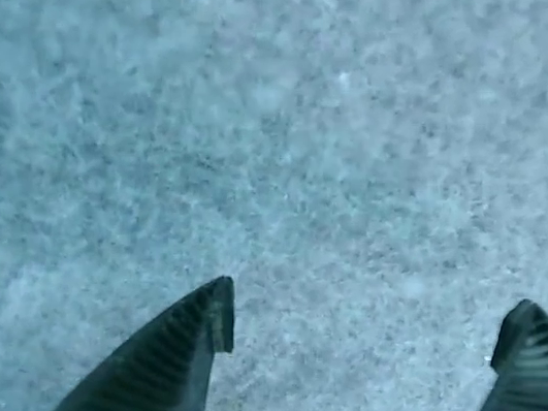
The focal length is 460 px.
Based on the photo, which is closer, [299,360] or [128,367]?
[128,367]

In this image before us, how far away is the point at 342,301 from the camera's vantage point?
0.135 m

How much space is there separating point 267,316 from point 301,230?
0.088ft

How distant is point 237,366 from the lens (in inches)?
5.32

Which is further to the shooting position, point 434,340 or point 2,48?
point 434,340

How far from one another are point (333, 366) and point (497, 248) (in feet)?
0.196

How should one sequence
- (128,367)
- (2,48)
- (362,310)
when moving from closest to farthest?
1. (128,367)
2. (2,48)
3. (362,310)

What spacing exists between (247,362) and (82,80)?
89 millimetres

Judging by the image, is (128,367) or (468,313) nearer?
(128,367)

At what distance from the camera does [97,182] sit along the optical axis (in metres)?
0.120

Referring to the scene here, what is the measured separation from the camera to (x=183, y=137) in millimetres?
121

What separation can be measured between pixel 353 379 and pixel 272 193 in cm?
6.2

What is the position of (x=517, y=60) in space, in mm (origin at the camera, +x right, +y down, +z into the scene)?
(67, -40, 129)

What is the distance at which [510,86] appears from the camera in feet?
0.427

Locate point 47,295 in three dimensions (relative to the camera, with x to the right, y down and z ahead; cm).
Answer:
(-6.0, 2.4, 12.3)

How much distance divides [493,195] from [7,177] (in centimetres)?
13.1

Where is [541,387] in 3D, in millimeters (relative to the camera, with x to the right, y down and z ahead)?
(49, 33, 85)

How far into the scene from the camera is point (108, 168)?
12.0 centimetres

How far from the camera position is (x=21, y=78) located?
0.113 metres

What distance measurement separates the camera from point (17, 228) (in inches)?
4.70

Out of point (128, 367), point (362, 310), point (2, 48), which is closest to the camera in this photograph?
point (128, 367)

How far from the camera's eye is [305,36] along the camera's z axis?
120 millimetres

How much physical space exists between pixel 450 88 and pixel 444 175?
24 millimetres
